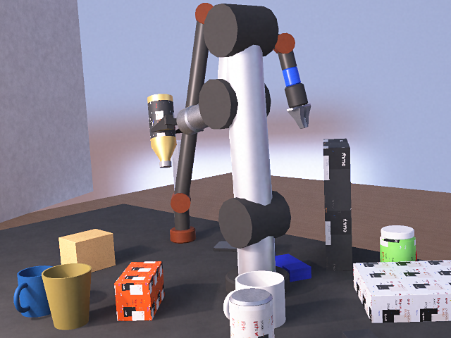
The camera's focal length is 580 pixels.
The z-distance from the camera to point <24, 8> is 5.61 m.
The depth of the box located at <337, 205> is 1.30 m.
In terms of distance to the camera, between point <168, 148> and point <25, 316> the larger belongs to point <168, 148>.
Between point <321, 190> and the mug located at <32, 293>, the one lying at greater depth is point <321, 190>.
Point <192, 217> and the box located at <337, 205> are 0.74 m apart.
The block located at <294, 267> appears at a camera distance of 1.29 m.
